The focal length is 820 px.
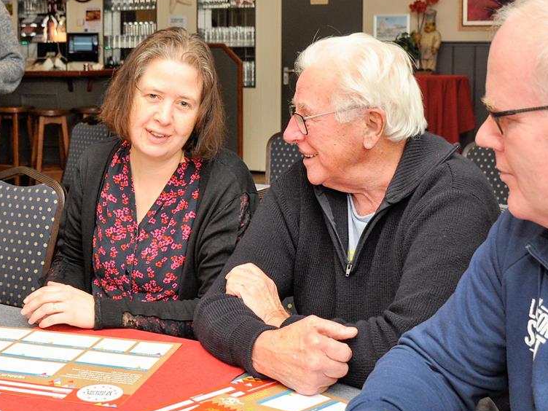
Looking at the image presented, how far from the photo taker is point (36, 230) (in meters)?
2.86

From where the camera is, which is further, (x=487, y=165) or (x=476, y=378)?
(x=487, y=165)

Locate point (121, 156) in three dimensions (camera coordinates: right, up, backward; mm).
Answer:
(-477, 154, -2544)

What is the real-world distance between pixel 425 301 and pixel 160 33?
1.25 m

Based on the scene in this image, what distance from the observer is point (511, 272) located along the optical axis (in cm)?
137

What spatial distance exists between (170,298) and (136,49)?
2.50ft

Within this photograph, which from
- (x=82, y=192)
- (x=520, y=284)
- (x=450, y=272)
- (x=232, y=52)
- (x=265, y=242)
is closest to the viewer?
(x=520, y=284)

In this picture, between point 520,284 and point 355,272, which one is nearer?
point 520,284

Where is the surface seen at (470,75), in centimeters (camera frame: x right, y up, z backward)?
(221, 147, -954)

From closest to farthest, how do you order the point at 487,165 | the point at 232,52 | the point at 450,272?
1. the point at 450,272
2. the point at 487,165
3. the point at 232,52

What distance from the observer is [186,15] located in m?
10.4

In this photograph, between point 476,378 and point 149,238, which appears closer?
point 476,378

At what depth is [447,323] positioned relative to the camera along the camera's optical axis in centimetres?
148

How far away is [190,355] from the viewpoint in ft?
5.72

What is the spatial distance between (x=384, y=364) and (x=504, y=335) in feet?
0.68

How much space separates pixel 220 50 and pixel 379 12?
86.6 inches

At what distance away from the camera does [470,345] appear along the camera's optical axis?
1.44 m

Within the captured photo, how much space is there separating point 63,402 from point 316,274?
2.70 feet

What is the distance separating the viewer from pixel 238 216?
7.94 ft

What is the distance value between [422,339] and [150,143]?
118 centimetres

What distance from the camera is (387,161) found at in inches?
80.9

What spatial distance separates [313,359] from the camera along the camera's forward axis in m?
1.53

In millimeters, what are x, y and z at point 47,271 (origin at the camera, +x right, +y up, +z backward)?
(-727, -212, -2595)
